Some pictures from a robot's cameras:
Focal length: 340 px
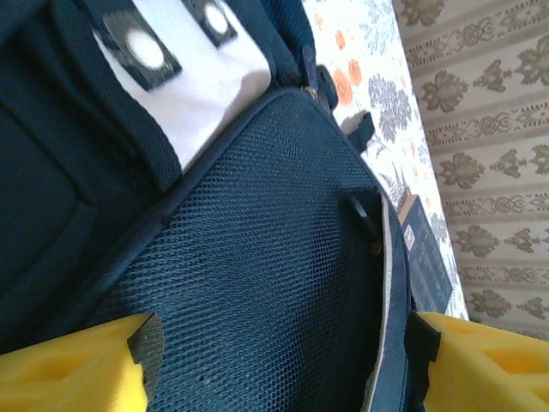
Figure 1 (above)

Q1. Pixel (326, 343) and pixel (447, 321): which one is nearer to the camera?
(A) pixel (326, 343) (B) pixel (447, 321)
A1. B

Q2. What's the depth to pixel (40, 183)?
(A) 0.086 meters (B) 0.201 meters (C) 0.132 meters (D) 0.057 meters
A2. A

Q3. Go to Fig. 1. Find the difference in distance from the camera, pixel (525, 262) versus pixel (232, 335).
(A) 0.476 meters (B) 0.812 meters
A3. A

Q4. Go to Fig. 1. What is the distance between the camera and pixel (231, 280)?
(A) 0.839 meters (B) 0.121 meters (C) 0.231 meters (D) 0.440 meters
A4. B

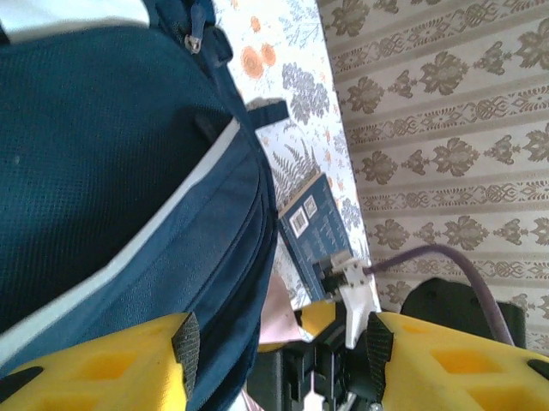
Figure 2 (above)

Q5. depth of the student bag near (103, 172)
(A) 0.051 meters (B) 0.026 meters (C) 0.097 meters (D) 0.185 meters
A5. D

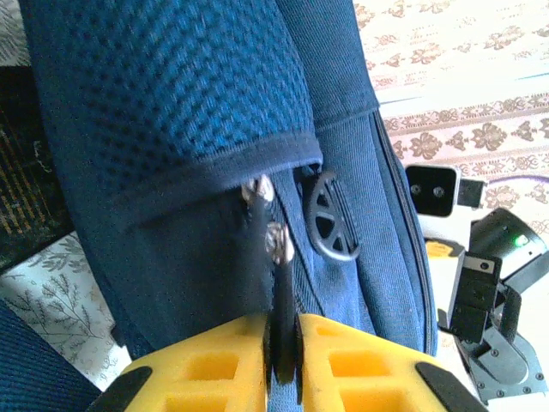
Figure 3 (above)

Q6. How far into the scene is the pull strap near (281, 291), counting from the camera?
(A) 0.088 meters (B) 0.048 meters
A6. A

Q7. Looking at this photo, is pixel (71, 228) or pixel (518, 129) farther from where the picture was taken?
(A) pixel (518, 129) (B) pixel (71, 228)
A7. A

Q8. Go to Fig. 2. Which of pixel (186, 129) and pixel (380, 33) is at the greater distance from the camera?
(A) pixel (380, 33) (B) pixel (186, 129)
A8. A

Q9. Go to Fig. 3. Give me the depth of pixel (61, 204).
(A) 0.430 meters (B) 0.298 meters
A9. B

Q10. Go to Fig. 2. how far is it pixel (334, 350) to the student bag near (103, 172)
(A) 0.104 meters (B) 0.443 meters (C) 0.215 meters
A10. C

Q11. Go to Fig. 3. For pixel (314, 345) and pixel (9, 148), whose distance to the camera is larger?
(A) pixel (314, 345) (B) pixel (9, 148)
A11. B

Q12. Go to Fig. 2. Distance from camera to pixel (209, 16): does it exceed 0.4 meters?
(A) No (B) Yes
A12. A

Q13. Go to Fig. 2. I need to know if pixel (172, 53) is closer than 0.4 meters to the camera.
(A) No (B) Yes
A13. B

